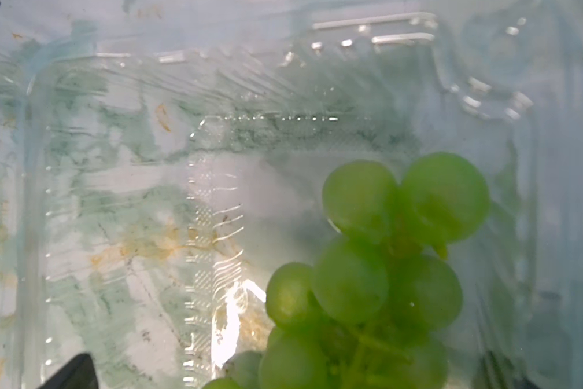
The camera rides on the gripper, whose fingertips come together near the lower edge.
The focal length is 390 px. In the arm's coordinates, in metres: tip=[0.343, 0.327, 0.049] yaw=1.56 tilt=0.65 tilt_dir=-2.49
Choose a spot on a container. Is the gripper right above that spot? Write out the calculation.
Container: pixel (70, 201)
Going straight down, the gripper lands at: (323, 322)
Error right in the picture ≈ -0.121 m
Error up in the picture ≈ 0.032 m
Picture right, in the arm's axes = (cos(yaw), sin(yaw)) = (cos(1.56), sin(1.56)) = (0.011, 1.000)
Picture up, in the arm's axes = (-sin(yaw), cos(yaw)) = (-1.000, 0.011)
Move = error right × picture right + error up × picture up = -0.121 × (0.011, 1.000) + 0.032 × (-1.000, 0.011) = (-0.033, -0.121) m
New position = tip + move = (0.343, 0.327) + (-0.033, -0.121) = (0.310, 0.206) m
Length of the move = √((-0.033)² + (-0.121)²) = 0.125 m
Lined up (within 0.02 m)? 0.125 ≥ 0.02, so no
